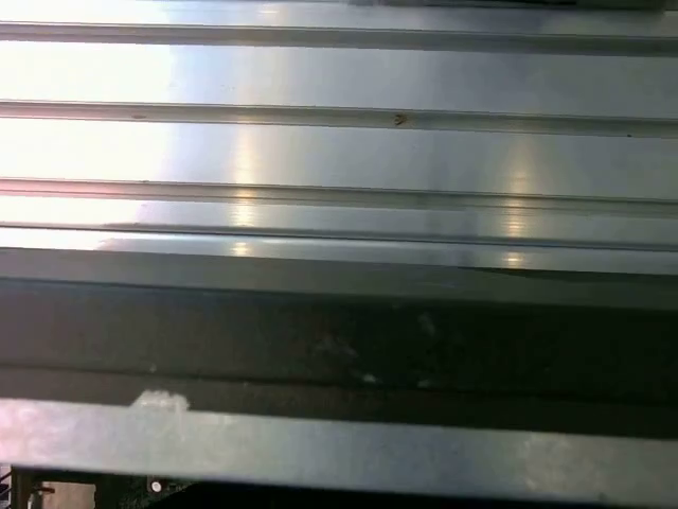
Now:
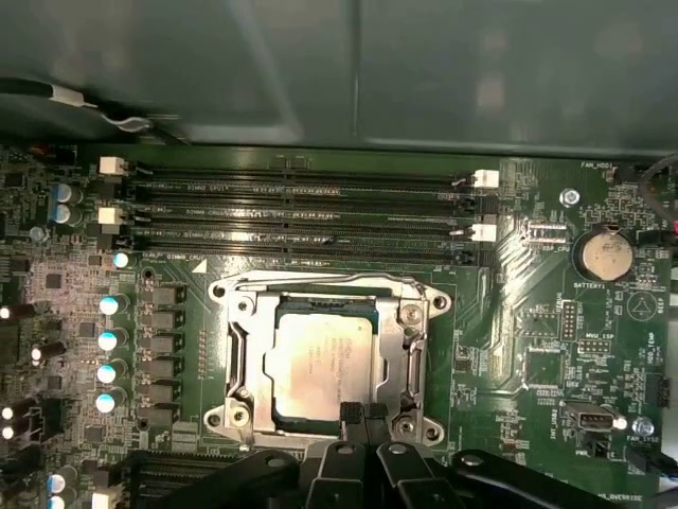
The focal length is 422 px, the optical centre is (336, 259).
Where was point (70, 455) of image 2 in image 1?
out of view
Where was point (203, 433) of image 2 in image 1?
out of view
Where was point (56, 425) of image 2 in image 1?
out of view
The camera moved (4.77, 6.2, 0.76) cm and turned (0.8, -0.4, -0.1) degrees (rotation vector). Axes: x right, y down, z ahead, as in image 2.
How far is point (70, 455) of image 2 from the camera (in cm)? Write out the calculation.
Same point in image 1: out of view, so can't triangulate
Estimated depth: about 18.4 cm
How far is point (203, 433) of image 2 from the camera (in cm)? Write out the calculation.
Same point in image 1: out of view, so can't triangulate
Estimated depth: about 18.2 cm
